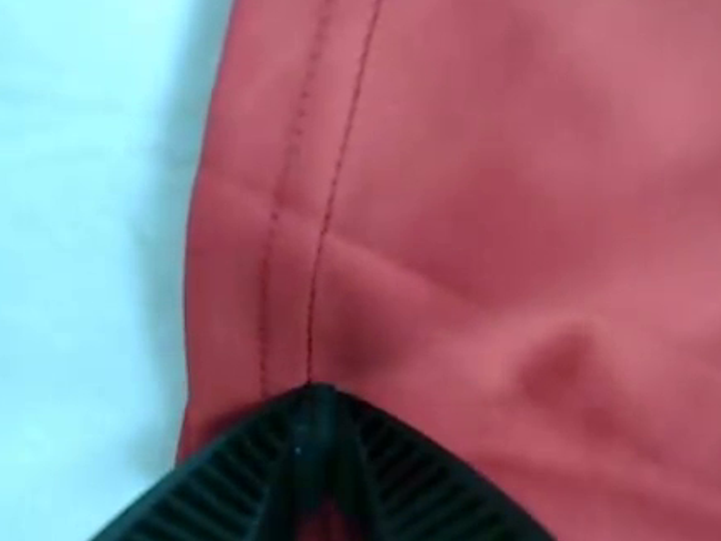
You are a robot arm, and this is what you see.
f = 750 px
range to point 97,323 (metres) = 0.126
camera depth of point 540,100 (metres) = 0.116
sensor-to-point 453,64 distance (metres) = 0.116
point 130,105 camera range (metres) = 0.121
